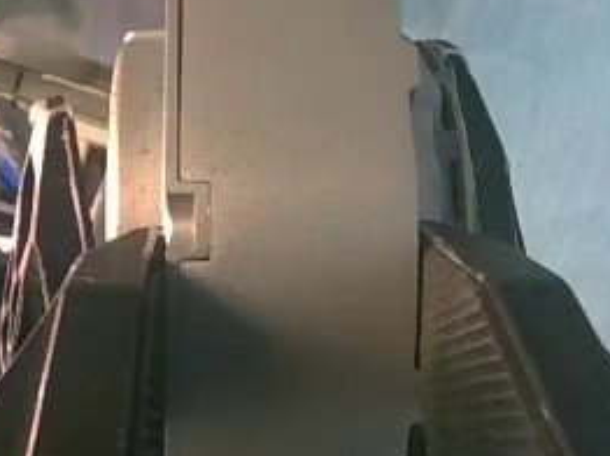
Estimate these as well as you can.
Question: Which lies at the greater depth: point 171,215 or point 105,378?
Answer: Point 171,215.

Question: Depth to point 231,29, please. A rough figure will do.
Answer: ~10 cm.

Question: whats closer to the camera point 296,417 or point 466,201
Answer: Point 296,417.

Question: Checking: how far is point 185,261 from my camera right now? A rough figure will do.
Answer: ~9 cm.

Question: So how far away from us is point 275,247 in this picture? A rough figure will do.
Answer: ~9 cm.

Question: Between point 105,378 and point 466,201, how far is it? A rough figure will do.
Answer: ~6 cm.

